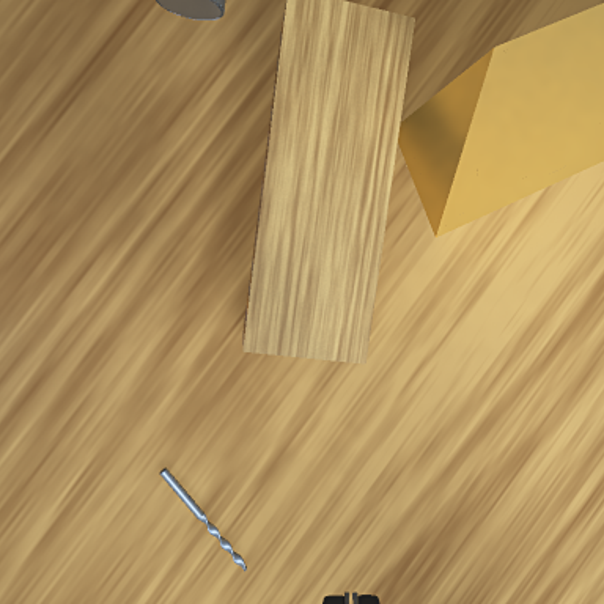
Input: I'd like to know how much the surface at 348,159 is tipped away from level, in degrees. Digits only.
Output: 0
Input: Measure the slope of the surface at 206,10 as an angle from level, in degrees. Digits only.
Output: 90
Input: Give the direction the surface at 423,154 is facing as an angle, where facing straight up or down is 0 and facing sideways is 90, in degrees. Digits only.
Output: 90
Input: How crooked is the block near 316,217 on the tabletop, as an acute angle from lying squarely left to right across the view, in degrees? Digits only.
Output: 82
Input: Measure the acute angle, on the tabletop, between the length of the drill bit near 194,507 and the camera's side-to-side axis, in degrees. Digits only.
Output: 55
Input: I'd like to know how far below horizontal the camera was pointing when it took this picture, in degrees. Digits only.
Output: 82
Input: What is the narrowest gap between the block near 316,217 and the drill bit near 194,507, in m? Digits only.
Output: 0.066
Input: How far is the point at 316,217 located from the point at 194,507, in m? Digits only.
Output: 0.138
